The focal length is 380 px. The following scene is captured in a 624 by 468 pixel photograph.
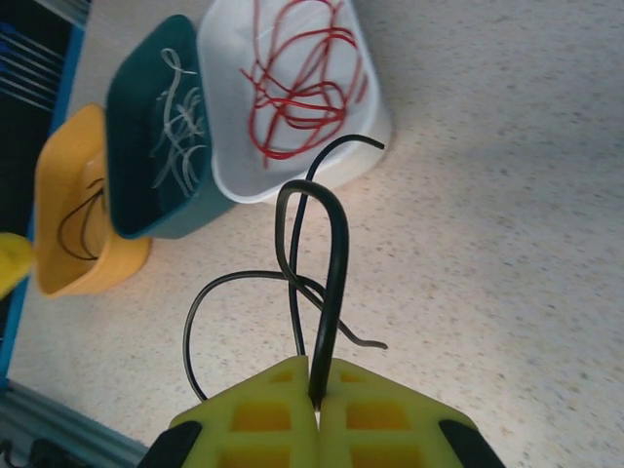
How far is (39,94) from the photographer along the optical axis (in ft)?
2.32

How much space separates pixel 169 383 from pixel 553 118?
43.5 centimetres

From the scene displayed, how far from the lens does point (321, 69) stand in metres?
0.38

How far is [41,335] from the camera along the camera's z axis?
1.898 feet

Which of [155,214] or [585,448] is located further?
[155,214]

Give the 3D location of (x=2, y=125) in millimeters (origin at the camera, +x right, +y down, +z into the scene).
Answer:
(-544, -197, 661)

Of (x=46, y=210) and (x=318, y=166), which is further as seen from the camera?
(x=46, y=210)

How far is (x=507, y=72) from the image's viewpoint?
29.1 cm

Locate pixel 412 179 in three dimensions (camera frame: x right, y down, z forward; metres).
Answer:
(0.082, -0.048, 0.315)

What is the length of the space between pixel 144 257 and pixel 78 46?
22.32 inches

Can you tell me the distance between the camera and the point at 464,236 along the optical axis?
28.5 centimetres

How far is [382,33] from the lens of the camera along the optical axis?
358 millimetres

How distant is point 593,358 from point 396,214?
0.16 meters

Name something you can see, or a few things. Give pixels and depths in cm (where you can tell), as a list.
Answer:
- black cable (331,264)
- white tray (380,128): 29.0 cm
- yellow tray (58,166): 55.7 cm
- white cable (180,128)
- red cable (303,88)
- teal tray (137,88): 49.5 cm

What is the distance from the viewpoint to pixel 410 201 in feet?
1.02

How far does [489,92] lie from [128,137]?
0.42 meters

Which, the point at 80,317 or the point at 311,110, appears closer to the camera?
the point at 311,110

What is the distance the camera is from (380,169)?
33.2 centimetres
